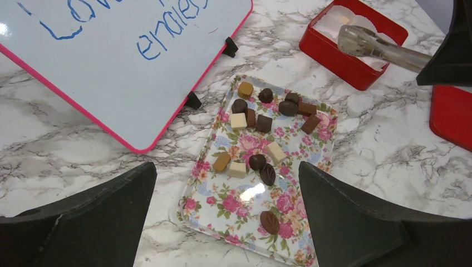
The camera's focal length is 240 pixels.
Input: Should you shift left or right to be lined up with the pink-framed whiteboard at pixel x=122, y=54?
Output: Left
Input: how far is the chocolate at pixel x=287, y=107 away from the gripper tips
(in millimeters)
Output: 318 mm
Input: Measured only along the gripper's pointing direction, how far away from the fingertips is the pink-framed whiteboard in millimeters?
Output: 216 mm
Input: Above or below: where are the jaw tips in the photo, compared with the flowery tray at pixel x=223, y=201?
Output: Above
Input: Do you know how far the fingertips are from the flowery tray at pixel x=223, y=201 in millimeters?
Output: 237 mm
